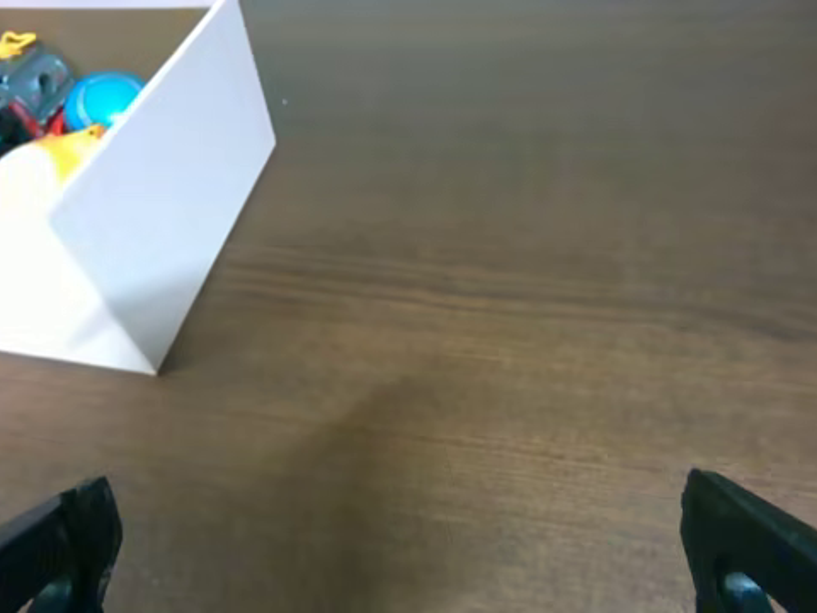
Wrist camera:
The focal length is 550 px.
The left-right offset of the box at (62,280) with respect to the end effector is 13.0cm left.
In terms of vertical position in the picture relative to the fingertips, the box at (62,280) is further up.
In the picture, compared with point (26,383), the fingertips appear lower.
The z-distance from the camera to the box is 21.9cm.
